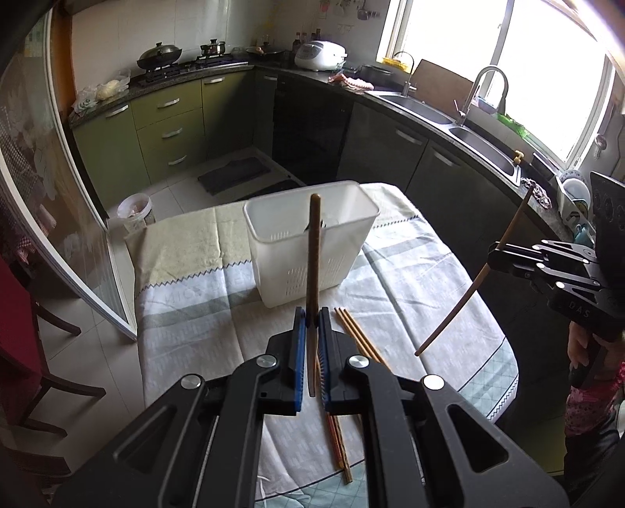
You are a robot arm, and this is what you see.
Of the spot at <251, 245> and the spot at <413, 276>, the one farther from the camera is the spot at <413, 276>.
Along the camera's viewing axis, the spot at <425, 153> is thirty-two inches out.
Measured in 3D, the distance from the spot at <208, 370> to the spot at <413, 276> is fourteen inches.
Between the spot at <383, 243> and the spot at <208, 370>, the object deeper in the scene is the spot at <383, 243>.
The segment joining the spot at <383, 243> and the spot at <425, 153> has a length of twenty-five inches.
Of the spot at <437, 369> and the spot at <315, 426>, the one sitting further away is the spot at <437, 369>.
